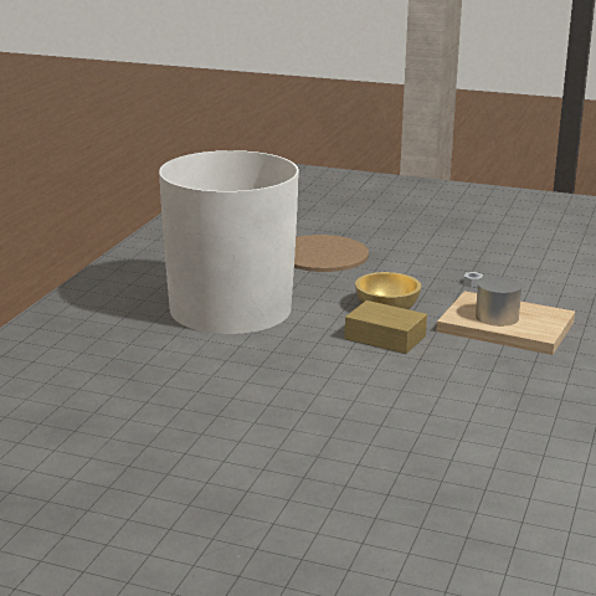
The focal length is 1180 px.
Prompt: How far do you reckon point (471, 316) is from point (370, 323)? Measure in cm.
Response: around 10 cm

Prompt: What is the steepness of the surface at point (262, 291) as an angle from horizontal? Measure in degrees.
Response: around 87°

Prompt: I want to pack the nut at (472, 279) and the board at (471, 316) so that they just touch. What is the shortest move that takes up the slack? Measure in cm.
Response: around 3 cm

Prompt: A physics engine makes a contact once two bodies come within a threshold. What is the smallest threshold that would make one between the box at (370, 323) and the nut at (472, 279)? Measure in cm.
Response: around 12 cm

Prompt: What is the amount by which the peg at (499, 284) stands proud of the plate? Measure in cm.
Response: around 3 cm

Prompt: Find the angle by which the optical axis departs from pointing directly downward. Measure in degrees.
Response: around 67°

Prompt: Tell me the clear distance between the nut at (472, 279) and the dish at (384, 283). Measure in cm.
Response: around 6 cm

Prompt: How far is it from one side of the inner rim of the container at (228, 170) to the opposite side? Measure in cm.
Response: around 11 cm

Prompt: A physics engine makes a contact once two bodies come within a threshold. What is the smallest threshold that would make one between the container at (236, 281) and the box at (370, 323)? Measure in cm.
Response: around 6 cm

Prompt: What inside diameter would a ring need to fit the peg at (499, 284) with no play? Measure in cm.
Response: around 4 cm

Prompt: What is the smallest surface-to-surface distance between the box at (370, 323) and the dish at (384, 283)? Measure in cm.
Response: around 1 cm

